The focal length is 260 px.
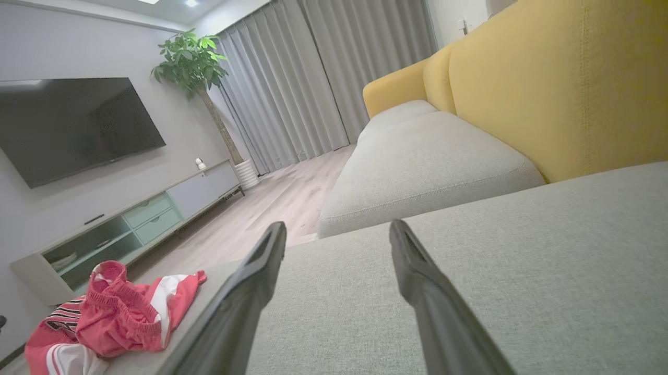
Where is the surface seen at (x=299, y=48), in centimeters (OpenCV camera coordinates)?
(-46.6, -216.3, 343.9)

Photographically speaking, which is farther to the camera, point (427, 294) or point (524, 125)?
point (524, 125)

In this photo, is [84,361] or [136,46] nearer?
[84,361]

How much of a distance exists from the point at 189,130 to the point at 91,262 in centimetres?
197.8

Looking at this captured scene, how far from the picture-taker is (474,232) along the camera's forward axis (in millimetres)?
339

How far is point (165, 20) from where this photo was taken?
10.346 ft

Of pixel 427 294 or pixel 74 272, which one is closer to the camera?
pixel 427 294

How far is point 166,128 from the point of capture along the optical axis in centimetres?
284.6

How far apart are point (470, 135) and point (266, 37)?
3.651 meters

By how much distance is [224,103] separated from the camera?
392.4 cm

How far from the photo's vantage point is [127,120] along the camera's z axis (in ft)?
7.771

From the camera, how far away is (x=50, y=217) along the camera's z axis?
1751mm

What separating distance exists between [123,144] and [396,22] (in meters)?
3.284

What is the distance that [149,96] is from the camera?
8.972 ft

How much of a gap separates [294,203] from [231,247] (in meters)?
0.613

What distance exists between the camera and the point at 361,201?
0.687m

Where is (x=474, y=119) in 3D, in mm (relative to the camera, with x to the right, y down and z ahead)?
(590, -376, 1077)

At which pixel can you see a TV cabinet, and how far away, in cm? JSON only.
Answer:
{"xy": [131, 224], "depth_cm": 193.5}
